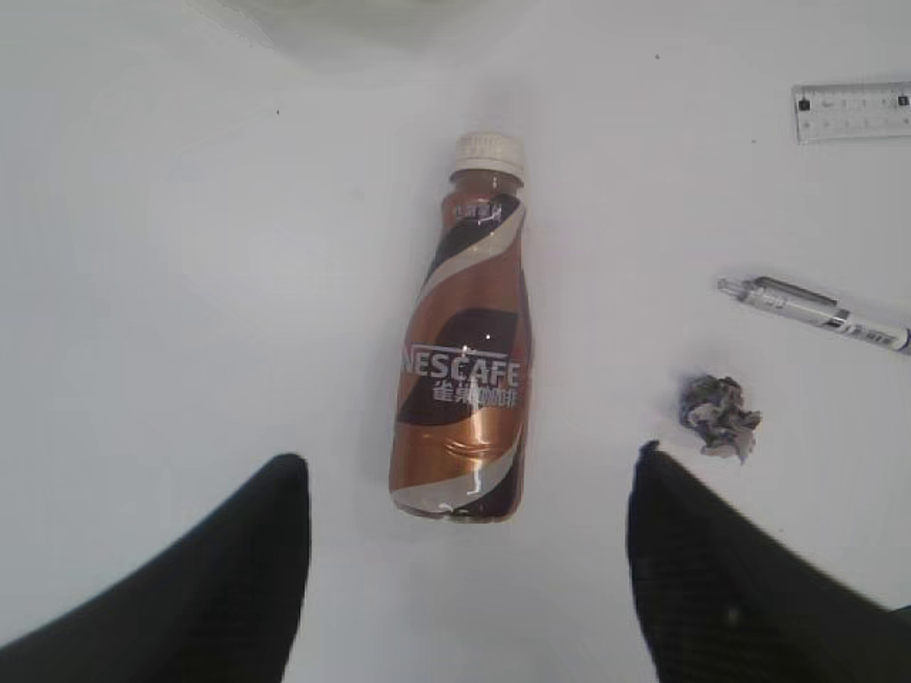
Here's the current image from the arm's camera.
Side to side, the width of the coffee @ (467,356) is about 52 millimetres.
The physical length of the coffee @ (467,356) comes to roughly 162 millimetres.
